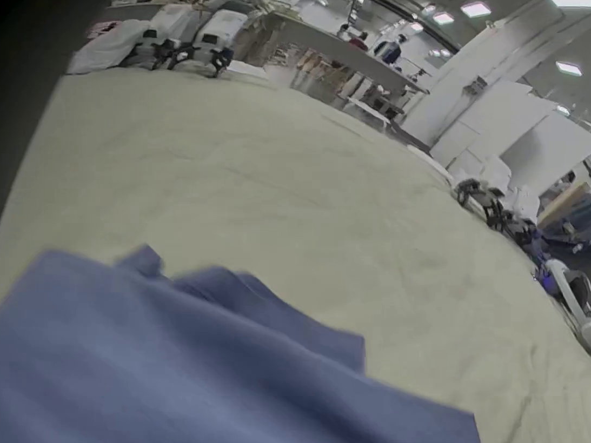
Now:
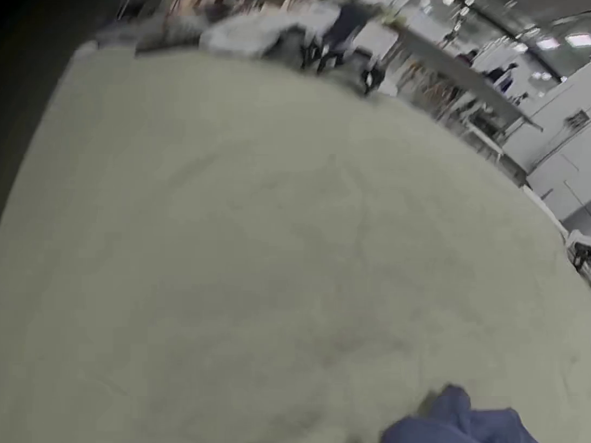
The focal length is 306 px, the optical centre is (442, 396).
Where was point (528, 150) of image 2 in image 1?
[429, 127]
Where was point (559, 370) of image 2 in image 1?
[393, 264]
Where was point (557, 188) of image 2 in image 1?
[460, 156]
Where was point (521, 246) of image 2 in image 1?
[367, 171]
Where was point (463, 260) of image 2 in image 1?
[253, 171]
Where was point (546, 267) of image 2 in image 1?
[405, 191]
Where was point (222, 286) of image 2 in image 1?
out of view
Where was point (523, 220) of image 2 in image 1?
[382, 158]
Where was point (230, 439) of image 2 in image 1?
out of view
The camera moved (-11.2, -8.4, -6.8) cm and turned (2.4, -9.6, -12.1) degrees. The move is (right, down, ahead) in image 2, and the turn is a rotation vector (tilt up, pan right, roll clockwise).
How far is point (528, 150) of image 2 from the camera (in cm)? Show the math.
Same point in image 1: (429, 127)
Lens distortion: too large to triangulate
Depth ~ 424.8 cm
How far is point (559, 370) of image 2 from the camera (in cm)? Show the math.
Same point in image 1: (393, 264)
Lens distortion: too large to triangulate
Depth ~ 34.3 cm
